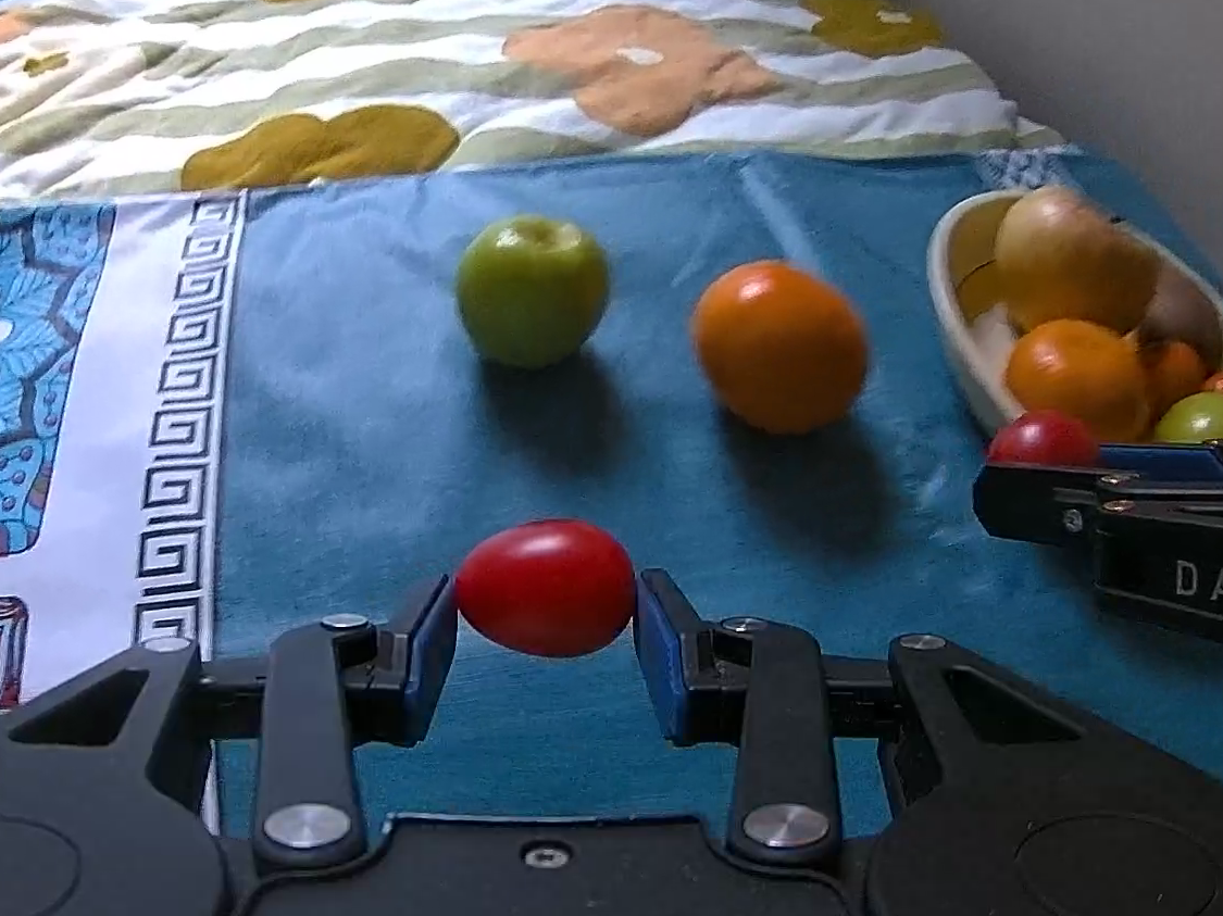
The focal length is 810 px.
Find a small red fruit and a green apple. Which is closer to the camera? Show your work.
Small red fruit: pixel (551, 585), depth: about 14.4 cm
Green apple: pixel (534, 280), depth: about 25.6 cm
Depths: 14.4 < 25.6
Closer: small red fruit
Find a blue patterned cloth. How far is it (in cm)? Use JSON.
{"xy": [376, 452], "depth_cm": 25.9}
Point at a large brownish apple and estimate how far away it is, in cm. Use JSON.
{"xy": [1064, 261], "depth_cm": 26.7}
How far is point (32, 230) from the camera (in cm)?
31.2
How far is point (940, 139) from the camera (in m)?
0.755
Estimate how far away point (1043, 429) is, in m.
0.203
